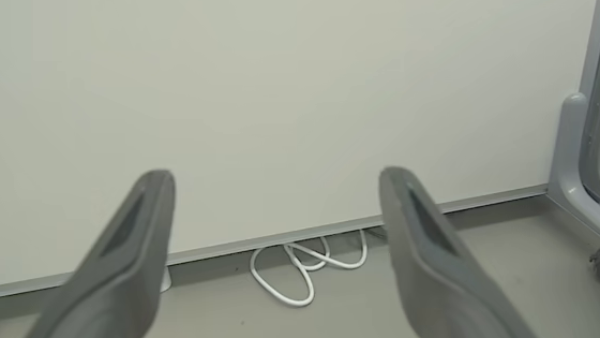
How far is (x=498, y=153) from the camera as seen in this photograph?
83.8cm

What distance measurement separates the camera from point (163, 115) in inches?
27.06

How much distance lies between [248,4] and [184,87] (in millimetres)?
134

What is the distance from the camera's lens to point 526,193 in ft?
2.941

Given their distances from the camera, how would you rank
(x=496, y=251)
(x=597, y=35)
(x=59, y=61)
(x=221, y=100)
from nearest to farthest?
(x=59, y=61), (x=221, y=100), (x=597, y=35), (x=496, y=251)

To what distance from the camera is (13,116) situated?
0.646 m

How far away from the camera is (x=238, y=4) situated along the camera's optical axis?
63.7cm

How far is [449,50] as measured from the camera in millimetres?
730

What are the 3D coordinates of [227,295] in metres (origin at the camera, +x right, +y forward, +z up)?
(-0.112, 0.826, -0.197)

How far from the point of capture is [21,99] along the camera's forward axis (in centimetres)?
63.7

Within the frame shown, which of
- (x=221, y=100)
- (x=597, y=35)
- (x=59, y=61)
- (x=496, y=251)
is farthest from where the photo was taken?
(x=496, y=251)

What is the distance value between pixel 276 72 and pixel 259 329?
0.369 m

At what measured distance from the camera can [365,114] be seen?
750mm

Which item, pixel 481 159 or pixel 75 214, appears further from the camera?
pixel 481 159

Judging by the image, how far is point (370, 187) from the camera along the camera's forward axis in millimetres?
813

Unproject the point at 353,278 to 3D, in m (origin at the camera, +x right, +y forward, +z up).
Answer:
(0.085, 0.841, -0.173)

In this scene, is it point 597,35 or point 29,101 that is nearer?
point 29,101

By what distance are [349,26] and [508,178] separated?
0.393 meters

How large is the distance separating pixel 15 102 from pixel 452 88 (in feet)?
1.935

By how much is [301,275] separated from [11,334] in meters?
0.450

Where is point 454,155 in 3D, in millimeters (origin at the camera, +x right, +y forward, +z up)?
(243, 819, 23)

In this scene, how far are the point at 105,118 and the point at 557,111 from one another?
677 millimetres
